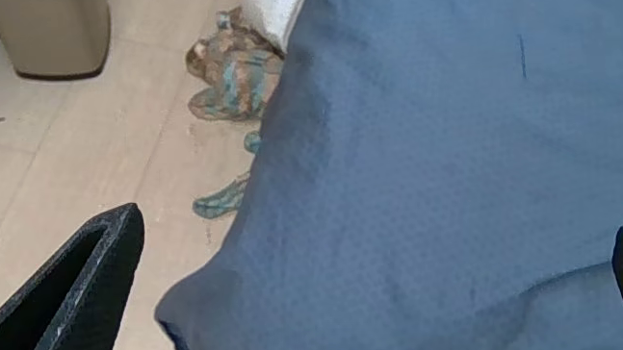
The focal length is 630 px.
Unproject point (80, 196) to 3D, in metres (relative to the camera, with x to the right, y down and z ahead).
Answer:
(-0.412, 0.040, 1.127)

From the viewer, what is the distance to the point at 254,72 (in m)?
1.25

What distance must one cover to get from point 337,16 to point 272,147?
0.13m

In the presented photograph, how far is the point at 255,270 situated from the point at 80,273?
0.938 ft

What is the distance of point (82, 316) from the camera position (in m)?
0.10

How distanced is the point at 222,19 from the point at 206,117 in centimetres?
21.9

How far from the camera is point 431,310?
36.8cm

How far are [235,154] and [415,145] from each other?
0.80 m

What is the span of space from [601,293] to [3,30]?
1119mm

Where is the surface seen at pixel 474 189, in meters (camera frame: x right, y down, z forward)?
(0.107, 0.010, 0.408)

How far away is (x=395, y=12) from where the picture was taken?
19.57 inches

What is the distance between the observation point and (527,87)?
46.7 cm

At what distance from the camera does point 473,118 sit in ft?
1.45

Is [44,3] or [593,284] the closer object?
[593,284]

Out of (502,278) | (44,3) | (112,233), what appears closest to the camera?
(112,233)

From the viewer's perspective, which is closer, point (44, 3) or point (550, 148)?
point (550, 148)

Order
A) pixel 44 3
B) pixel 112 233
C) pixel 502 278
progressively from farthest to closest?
pixel 44 3, pixel 502 278, pixel 112 233

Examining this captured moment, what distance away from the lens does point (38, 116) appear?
121.8cm

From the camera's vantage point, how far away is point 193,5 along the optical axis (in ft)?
4.57

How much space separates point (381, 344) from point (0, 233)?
3.021 feet

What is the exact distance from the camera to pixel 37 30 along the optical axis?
116.0cm

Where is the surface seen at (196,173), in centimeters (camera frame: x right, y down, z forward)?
(-21.1, -0.1, 117.0)

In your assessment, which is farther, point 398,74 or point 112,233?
point 398,74
